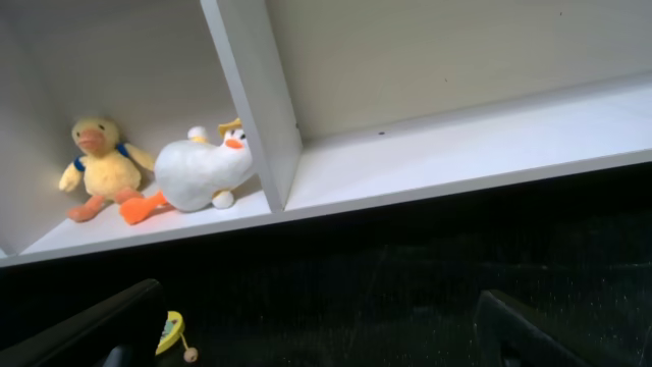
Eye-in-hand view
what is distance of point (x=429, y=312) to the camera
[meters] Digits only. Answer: 0.29
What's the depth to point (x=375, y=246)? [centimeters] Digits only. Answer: 38
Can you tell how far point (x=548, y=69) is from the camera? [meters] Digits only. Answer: 0.44
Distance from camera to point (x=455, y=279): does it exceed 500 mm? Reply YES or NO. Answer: NO.
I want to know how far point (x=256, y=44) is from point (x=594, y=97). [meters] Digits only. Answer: 0.41
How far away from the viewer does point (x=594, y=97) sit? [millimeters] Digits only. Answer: 405
